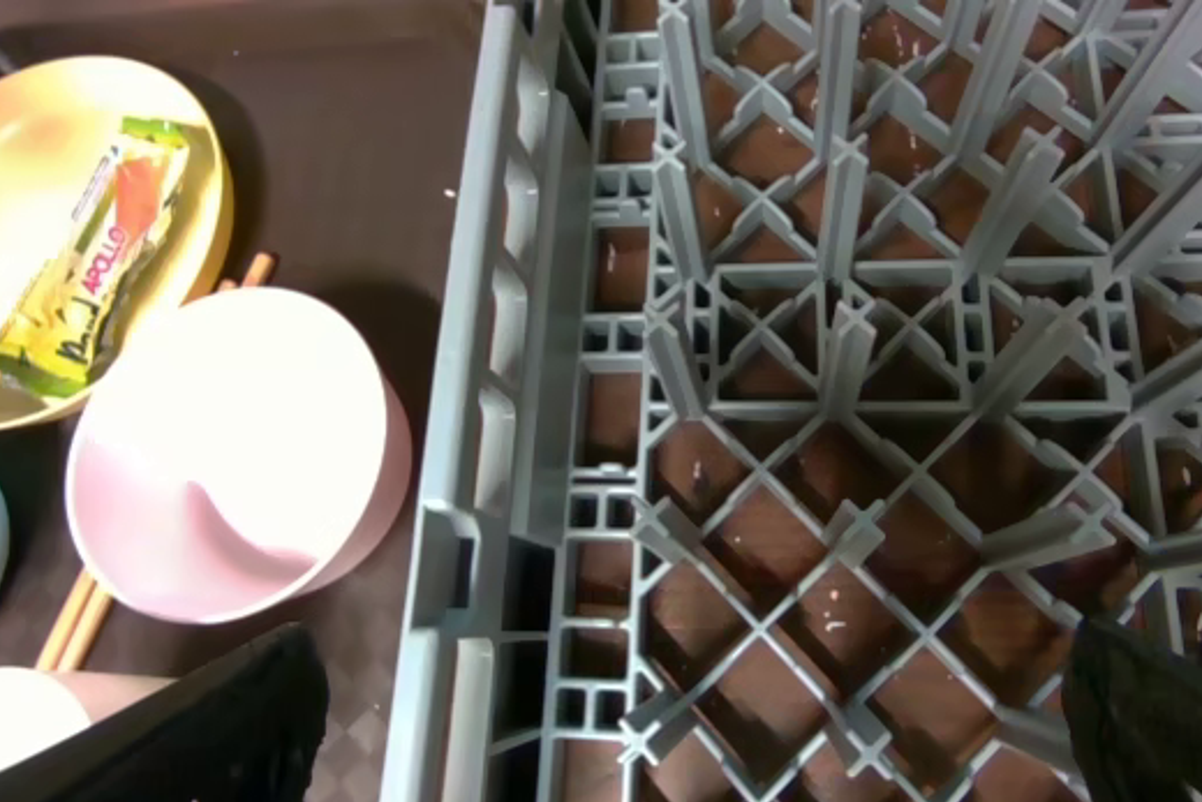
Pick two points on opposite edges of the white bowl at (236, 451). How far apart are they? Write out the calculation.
Physical size ~ 11.8 cm
Edges: (72, 536), (384, 380)
Size in the image = sqrt((384 - 72)**2 + (536 - 380)**2) = 349 px
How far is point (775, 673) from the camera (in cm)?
26.1
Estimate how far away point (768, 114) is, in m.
0.313
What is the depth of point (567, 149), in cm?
28.4
